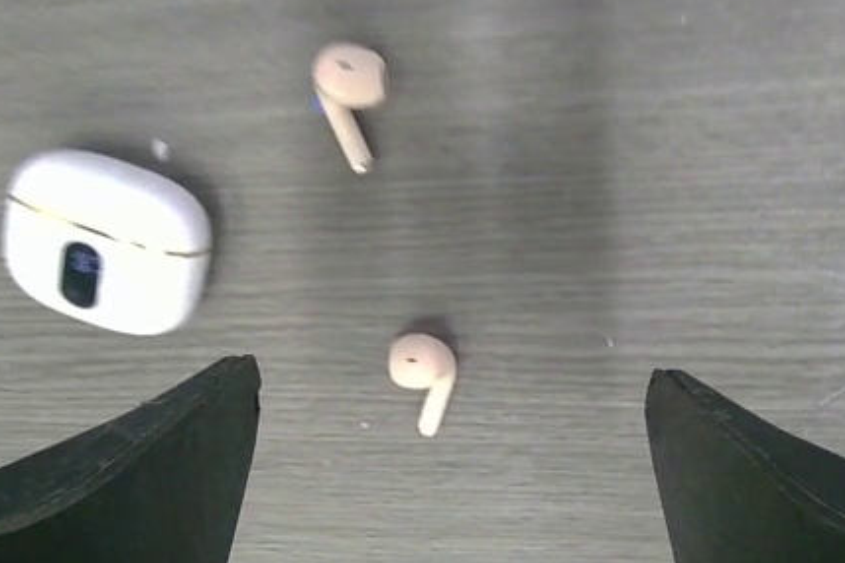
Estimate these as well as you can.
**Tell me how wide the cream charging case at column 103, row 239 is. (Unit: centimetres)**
5.3cm

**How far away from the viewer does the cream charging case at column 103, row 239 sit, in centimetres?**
19.5cm

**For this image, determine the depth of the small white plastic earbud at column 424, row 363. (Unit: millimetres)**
208mm

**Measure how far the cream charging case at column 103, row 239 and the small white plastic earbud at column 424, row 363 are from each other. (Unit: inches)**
3.5in

